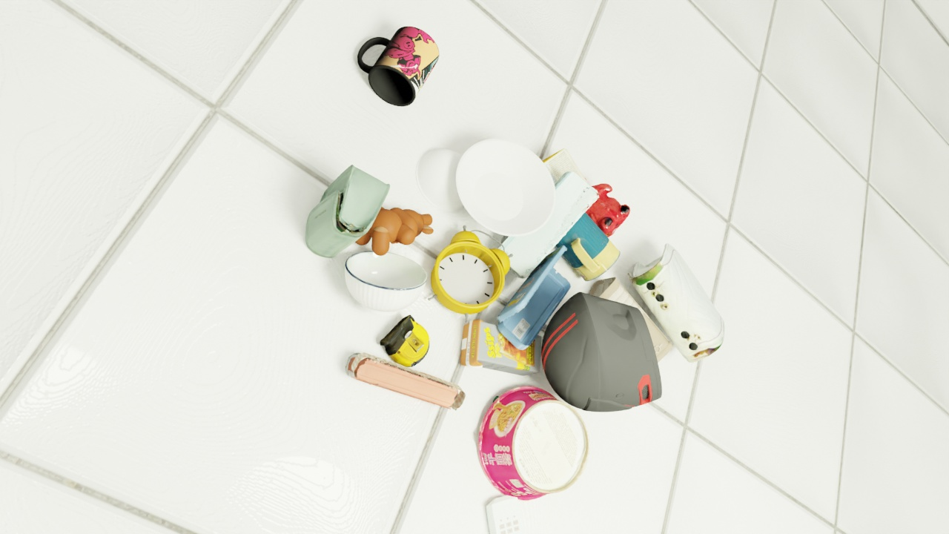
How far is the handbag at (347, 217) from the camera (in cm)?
95.3
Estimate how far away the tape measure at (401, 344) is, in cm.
100.7
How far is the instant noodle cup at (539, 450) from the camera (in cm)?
105.3
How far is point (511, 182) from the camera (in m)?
1.098
